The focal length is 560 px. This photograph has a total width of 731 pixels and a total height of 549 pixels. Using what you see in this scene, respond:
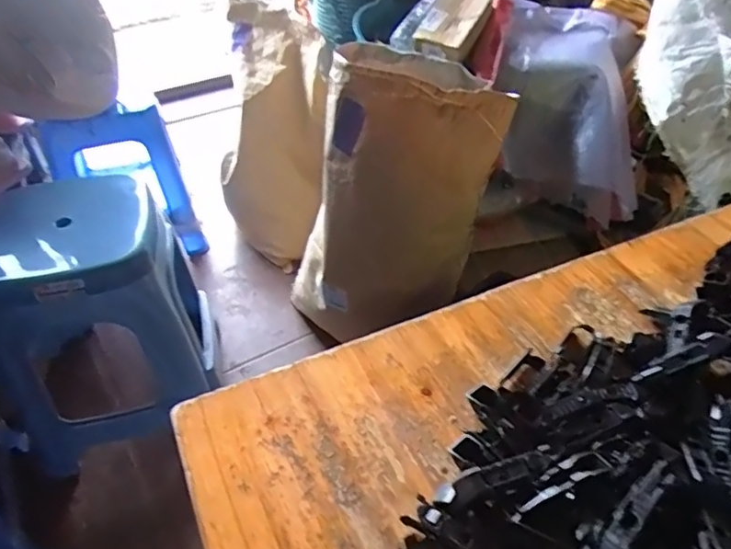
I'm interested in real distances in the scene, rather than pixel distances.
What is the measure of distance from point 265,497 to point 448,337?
0.188 meters

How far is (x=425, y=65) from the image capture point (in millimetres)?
1177

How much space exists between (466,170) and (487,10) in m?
0.507

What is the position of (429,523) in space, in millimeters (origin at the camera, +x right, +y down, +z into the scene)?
(38, 148, 330)

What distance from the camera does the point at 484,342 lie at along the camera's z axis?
1.462ft

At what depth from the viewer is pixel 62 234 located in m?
0.935

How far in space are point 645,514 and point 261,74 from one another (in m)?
1.507

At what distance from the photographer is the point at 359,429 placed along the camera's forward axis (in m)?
0.387

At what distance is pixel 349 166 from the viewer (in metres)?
1.037

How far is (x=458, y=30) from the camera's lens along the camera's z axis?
129.0 cm

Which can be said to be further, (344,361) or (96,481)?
(96,481)

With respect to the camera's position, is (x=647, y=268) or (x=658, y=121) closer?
(x=647, y=268)

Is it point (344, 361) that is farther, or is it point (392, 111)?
point (392, 111)

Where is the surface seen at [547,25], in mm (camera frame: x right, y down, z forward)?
(473, -648, 1443)

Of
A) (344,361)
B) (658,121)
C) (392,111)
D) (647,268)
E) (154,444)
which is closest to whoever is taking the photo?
(344,361)

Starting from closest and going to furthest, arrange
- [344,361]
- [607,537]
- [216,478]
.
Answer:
1. [607,537]
2. [216,478]
3. [344,361]

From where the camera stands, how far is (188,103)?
1966mm

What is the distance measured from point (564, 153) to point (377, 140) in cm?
62.7

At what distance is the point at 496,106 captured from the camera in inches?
40.51

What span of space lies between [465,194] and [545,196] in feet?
1.531

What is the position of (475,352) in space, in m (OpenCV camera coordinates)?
(0.087, 0.062, 0.439)

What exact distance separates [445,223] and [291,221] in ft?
2.334

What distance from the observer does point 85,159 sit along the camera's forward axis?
4.987 feet
